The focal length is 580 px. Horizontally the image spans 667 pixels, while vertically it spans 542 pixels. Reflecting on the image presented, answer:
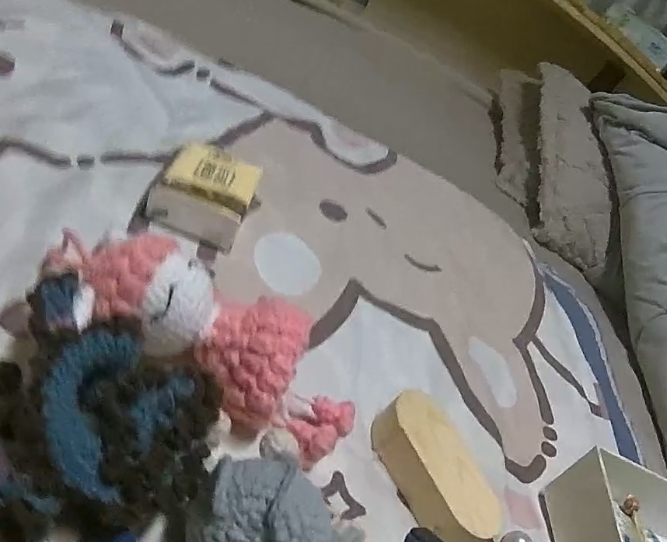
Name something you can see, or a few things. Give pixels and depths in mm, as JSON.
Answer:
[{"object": "small yellow box", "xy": [206, 190], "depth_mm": 323}, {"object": "grey crochet ball", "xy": [260, 535], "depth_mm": 162}, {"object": "pink crochet doll", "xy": [211, 326], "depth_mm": 241}]

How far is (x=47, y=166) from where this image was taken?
0.995ft

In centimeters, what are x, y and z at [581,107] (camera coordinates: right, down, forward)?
(40.1, -28.2, 86.3)

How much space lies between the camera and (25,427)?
0.143 m

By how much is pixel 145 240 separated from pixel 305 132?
0.309 meters

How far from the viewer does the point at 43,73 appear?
0.377 meters

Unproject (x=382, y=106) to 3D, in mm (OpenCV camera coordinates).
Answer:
(66, -220, 749)

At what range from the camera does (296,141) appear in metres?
0.493

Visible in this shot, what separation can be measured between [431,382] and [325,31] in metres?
0.708

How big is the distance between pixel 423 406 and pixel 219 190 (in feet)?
0.541

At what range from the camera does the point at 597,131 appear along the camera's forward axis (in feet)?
2.723

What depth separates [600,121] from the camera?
81.9 centimetres

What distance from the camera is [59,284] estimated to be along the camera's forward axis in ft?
0.584

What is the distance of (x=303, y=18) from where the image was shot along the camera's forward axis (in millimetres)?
889

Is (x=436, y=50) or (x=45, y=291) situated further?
(x=436, y=50)

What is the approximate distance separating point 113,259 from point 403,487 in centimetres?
17.6

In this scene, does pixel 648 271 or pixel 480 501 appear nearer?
pixel 480 501

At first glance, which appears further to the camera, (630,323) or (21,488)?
(630,323)
